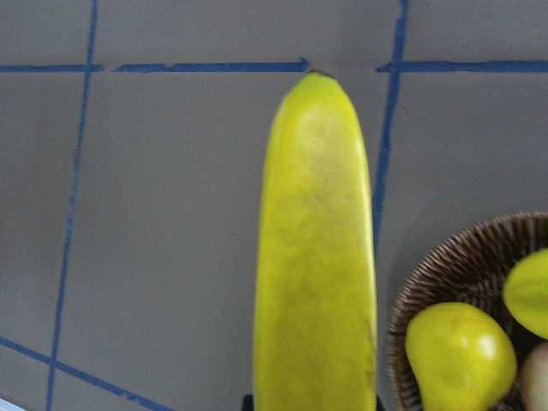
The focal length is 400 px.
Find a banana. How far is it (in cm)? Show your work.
Location: (314, 338)
Opposite edges: (259, 241), (372, 241)
Size in pixels = 372 − 259 = 113 px
Physical size ≈ 3.4 cm
Distance = focal length × physical size / size in pixels = 400 × 3.4 / 113 = 12.0 cm
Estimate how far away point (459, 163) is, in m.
0.35
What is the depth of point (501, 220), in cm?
29.7
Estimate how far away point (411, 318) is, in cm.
32.8
